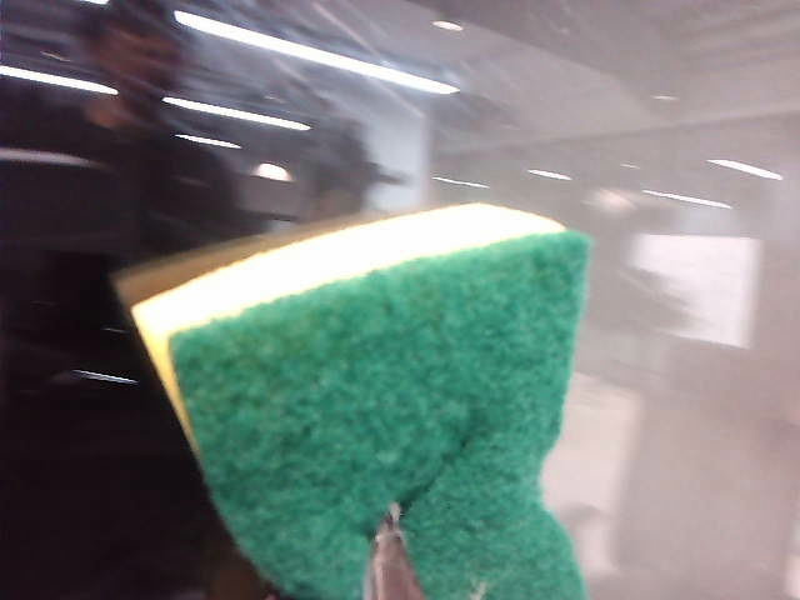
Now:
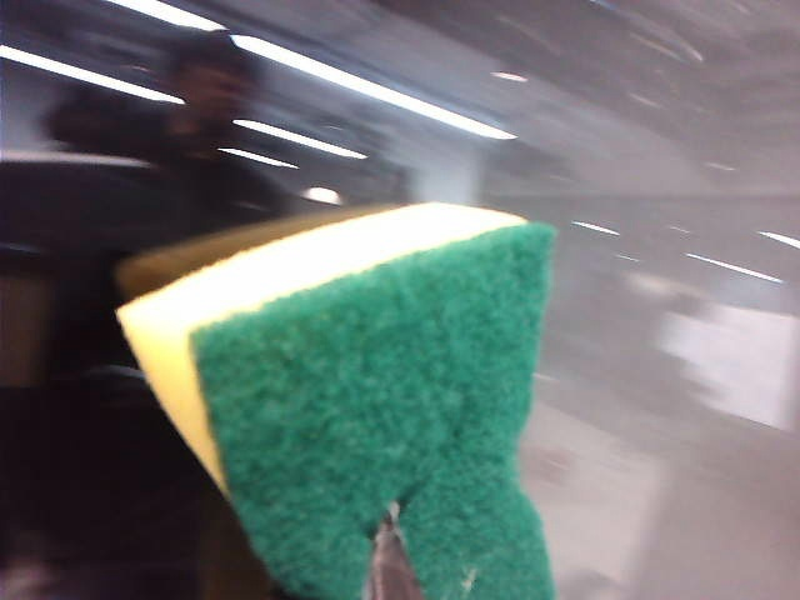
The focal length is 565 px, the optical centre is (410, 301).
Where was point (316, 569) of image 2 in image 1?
moved
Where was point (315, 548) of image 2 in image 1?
moved
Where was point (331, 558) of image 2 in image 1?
moved
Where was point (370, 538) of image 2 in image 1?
moved
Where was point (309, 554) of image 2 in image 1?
moved
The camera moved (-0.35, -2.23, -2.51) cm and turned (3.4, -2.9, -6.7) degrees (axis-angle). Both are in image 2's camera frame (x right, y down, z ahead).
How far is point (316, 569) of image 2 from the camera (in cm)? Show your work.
Same point in image 1: it moved, so can't triangulate
Estimated depth ≈ 7.8 cm
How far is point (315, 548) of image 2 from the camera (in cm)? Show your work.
Same point in image 1: it moved, so can't triangulate
Estimated depth ≈ 7.7 cm
